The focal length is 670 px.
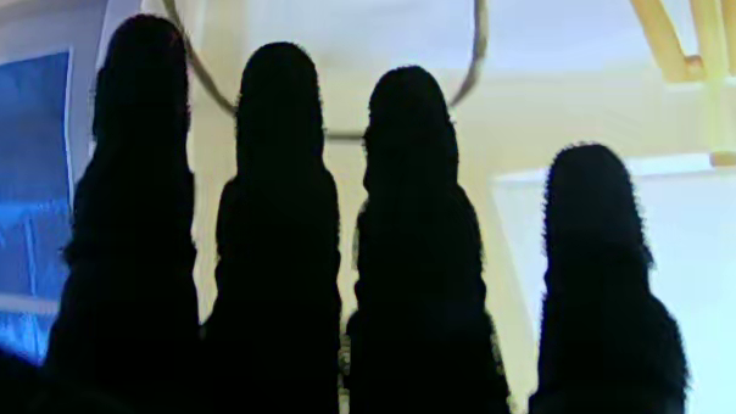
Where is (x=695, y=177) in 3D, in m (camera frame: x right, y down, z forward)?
(0.171, -0.019, 0.389)

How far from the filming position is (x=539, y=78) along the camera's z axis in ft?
1.35

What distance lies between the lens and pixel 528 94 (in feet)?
1.36

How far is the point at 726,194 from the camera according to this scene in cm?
38.4

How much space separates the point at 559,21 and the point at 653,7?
0.159ft

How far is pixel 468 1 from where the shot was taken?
419 mm

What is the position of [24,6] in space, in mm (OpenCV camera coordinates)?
(-324, -187, 568)

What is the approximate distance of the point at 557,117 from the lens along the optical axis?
41.0cm

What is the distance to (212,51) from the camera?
1.549 feet

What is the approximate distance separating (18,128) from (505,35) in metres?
0.43

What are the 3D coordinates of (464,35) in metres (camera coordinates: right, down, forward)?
(0.059, -0.108, 0.421)

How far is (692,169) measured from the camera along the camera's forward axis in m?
0.39

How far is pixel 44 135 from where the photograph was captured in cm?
56.1

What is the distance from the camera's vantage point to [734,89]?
14.96 inches
